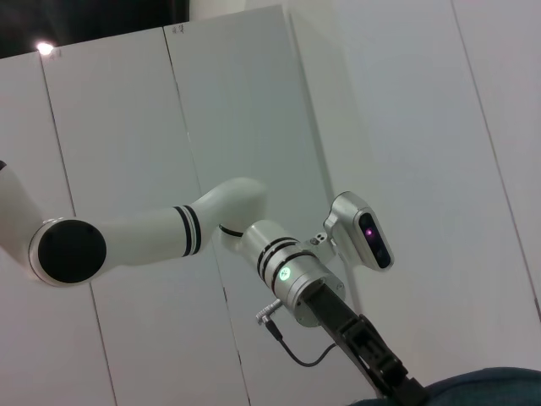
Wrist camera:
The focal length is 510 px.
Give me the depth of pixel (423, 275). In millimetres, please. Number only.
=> 934
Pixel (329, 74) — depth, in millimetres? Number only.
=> 1124
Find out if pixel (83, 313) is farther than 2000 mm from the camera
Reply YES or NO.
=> NO
